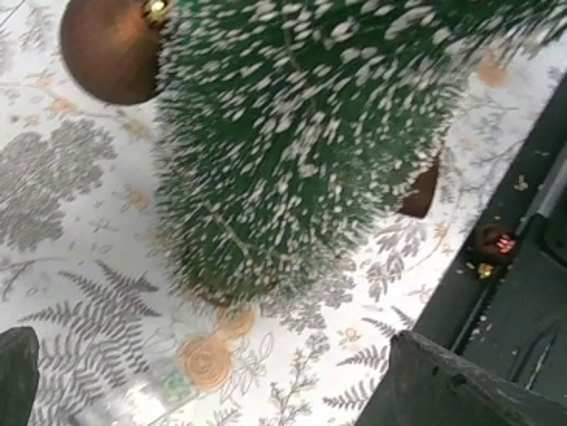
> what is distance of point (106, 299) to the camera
41.3 centimetres, roughly.
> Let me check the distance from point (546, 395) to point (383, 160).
About 35.5 centimetres apart.
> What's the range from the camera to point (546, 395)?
I'd say 48.8 centimetres.
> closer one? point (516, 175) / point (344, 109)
I'd say point (344, 109).
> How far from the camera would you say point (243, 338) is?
Roughly 43.3 centimetres.
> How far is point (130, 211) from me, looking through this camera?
44.6 centimetres.
